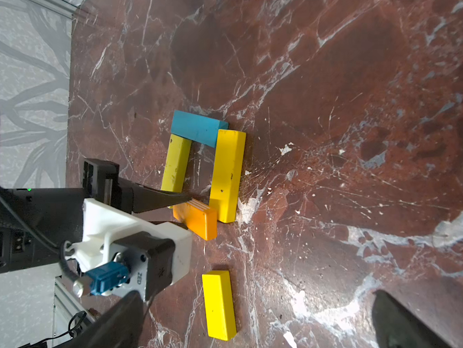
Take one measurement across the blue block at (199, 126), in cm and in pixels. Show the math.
Physical span ≈ 2.9 cm
Edge pixels: (195, 141), (202, 116)
Apparent span = √((202 − 195)² + (141 − 116)²) = 26 px
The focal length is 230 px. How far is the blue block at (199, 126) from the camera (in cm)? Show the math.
Depth = focal length × physical span / apparent span = 230 × 2.9 / 26 = 25.7 cm
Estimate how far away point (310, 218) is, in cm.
20.0
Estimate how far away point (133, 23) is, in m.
0.42
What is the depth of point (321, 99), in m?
0.20
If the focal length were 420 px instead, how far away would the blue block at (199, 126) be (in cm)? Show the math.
Depth = focal length × physical span / apparent span = 420 × 2.9 / 26 = 46.8 cm
